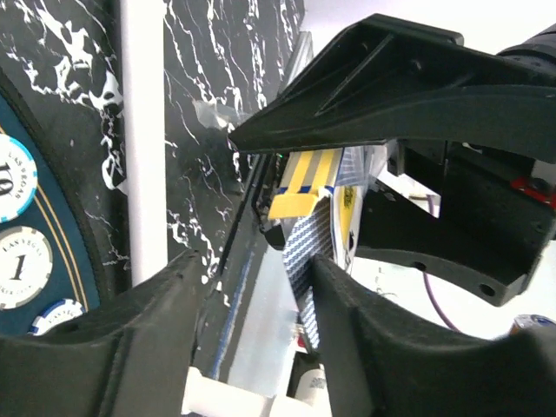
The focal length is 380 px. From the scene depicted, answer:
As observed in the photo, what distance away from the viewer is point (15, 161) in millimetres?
169

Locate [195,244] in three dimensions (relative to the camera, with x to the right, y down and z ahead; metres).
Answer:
(-0.083, 0.036, 0.372)

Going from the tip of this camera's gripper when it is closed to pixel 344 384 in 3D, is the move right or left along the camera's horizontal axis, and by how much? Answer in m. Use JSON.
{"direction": "right", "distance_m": 0.025}

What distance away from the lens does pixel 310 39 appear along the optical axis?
70.4 cm

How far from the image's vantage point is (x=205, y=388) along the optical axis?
275mm

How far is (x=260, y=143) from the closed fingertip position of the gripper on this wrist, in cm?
4.8

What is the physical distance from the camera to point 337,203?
0.492 feet

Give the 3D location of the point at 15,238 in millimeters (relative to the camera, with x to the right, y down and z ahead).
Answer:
(-127, 14, 174)

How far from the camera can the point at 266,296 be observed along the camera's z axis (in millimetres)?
636

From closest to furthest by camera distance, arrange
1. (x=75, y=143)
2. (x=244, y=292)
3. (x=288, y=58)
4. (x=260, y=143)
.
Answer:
(x=260, y=143), (x=75, y=143), (x=244, y=292), (x=288, y=58)

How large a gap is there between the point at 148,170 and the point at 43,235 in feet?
0.253

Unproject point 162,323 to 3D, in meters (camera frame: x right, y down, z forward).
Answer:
(-0.027, 0.027, 0.086)

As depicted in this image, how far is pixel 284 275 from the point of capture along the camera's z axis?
751mm

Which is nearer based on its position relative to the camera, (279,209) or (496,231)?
(279,209)

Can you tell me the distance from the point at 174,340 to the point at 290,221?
50 mm

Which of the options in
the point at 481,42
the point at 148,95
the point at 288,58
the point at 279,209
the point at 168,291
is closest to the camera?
the point at 168,291

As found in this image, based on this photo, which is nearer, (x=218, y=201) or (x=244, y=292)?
(x=218, y=201)

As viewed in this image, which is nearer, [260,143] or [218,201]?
[260,143]

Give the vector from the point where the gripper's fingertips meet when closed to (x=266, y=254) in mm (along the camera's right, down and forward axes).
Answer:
(-10, 56, 461)

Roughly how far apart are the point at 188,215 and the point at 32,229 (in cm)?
17.3

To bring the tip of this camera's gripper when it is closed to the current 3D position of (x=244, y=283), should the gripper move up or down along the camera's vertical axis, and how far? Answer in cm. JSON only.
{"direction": "down", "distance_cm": 8.6}

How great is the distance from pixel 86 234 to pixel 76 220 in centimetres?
1.2

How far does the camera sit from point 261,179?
1.760ft

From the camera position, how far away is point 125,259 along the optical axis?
26.7 centimetres

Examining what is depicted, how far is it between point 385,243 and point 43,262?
179mm

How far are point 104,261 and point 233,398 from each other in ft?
0.440

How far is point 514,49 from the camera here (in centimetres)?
17.8
